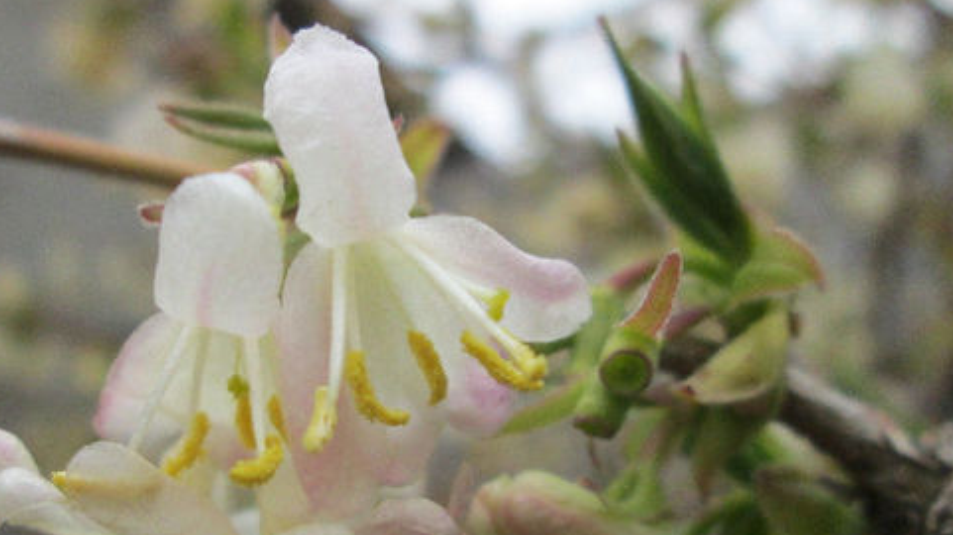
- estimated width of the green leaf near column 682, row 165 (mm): 4
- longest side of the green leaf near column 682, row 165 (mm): 15
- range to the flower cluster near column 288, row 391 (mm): 62
